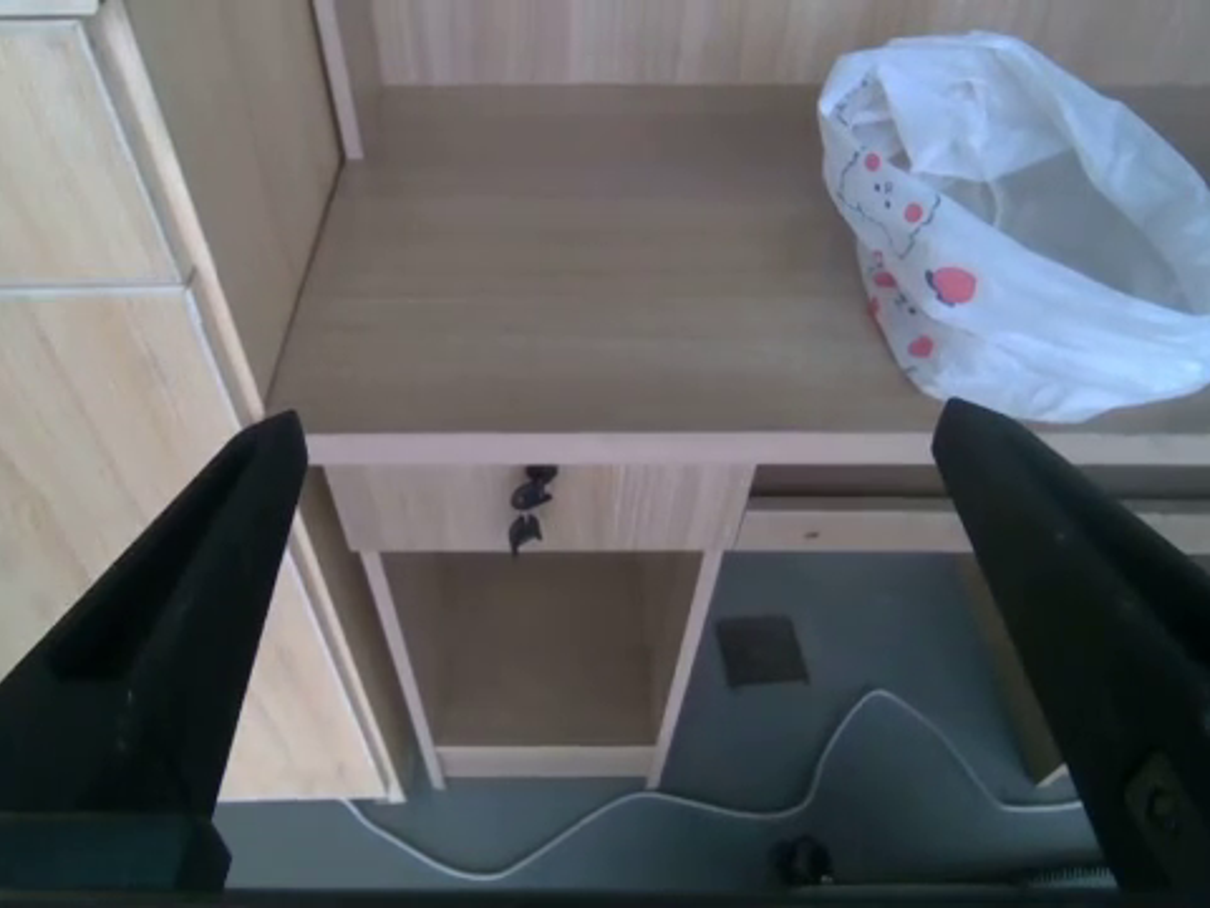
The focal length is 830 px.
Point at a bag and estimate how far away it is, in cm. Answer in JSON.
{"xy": [1012, 311], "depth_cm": 48.5}
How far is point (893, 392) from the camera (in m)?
0.54
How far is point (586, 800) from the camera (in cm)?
103.7
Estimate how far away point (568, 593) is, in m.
1.08
